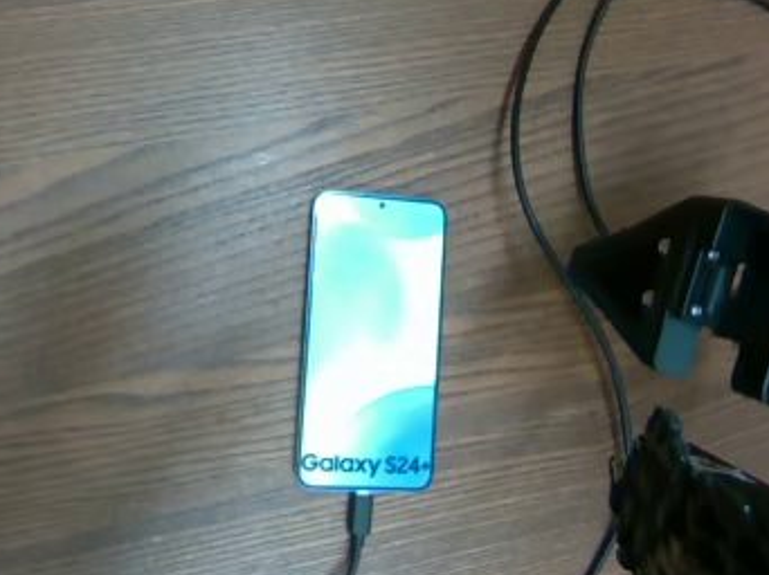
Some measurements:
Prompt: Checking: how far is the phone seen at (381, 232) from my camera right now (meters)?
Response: Around 0.400m

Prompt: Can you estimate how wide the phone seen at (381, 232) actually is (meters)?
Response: Around 0.074m

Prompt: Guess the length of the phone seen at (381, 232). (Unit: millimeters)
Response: Around 159mm

